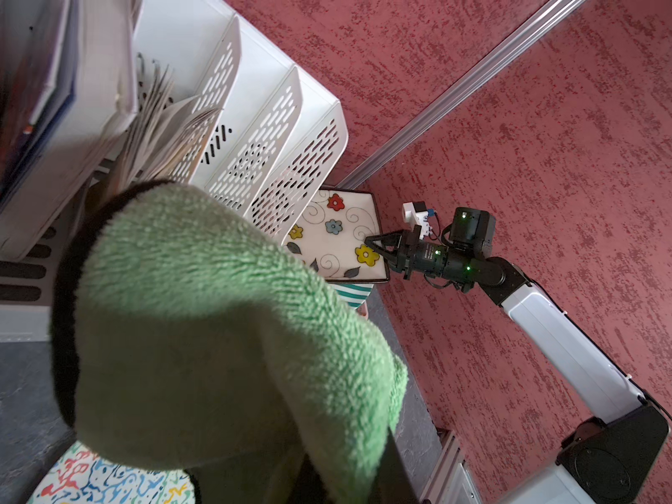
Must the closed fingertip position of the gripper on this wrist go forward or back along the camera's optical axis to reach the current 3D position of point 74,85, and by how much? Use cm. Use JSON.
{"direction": "forward", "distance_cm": 9.3}

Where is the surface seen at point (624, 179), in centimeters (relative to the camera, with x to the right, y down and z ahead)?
(56.3, -13.2, 51.4)

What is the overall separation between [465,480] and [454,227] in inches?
25.07

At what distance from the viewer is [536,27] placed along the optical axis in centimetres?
56.3

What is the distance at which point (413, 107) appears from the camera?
68.2 centimetres

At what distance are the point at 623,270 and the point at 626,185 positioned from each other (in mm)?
155

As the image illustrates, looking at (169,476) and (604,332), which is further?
(604,332)

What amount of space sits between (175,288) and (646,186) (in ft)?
2.519

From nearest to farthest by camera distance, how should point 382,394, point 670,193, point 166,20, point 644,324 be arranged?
point 382,394
point 166,20
point 670,193
point 644,324

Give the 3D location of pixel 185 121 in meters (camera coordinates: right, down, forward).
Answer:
(-0.133, -0.109, 0.259)

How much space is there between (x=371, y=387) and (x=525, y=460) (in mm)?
865

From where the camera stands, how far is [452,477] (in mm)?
676

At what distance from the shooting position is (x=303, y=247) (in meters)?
0.543

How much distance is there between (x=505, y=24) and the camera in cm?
54.8

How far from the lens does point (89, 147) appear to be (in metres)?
0.220

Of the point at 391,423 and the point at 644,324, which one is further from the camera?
the point at 644,324

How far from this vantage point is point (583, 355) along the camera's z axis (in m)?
0.360

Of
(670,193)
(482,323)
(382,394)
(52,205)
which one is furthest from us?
(482,323)

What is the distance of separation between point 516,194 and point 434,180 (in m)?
0.198

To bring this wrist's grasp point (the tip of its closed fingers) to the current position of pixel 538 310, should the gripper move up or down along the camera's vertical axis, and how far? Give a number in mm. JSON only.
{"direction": "down", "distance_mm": 31}

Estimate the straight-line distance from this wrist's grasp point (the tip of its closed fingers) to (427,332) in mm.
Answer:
751

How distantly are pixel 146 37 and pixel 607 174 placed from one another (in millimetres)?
779

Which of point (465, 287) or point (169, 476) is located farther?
point (465, 287)

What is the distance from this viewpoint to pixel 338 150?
1.352 feet

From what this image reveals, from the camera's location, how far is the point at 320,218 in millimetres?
572

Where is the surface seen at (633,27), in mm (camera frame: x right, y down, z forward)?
(557, -394, 491)

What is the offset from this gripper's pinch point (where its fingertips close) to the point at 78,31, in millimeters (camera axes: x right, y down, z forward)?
(-181, -191, 107)
